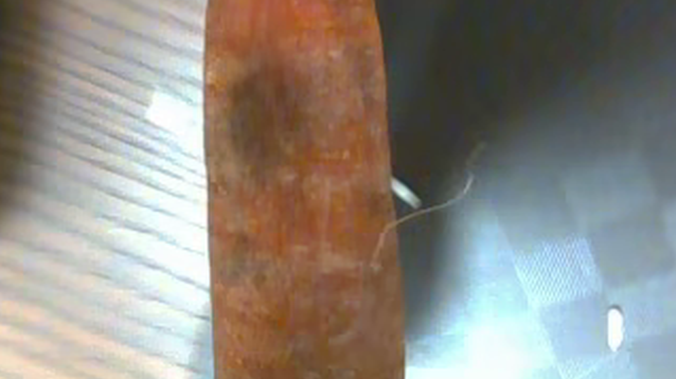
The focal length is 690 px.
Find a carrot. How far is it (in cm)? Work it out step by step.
Pixel: (306, 284)
Edges: (208, 211), (390, 203)
Size in the image = sqrt((390 - 208)^2 + (211 - 203)^2) = 182 px
Real size ≈ 2.0 cm
Distance = focal length * real size / size in the image = 690 * 2.0 / 182 = 7.6 cm
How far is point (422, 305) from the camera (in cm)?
12.4
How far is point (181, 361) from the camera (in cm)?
14.5
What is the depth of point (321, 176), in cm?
7.1
